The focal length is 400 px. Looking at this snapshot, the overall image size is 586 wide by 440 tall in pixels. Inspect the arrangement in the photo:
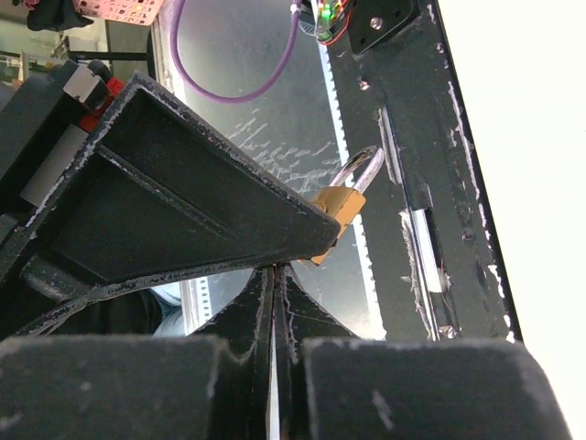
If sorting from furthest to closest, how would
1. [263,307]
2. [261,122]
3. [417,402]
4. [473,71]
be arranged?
[261,122], [473,71], [263,307], [417,402]

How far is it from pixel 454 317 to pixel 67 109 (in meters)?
0.301

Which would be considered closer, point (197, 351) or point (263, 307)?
point (197, 351)

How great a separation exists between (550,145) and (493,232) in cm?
6.9

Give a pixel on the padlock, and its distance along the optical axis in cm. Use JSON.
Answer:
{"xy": [339, 203], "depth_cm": 14.5}

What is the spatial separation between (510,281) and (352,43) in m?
0.255

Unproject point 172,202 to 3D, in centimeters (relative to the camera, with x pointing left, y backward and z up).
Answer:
(3.6, -11.8, 0.5)

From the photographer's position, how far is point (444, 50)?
317 mm

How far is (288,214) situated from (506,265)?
0.219 meters

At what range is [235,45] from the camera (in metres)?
0.561

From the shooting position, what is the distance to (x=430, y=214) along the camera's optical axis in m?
0.330

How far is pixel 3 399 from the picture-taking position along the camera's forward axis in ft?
0.099

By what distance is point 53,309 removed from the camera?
0.105 metres

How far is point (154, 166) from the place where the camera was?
120mm

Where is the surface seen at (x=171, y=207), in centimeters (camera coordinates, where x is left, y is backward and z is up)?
(3.8, -12.2, 0.4)

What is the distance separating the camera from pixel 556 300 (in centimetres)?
26.2

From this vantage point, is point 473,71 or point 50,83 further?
point 473,71

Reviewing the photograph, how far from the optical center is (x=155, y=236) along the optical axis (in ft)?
0.399
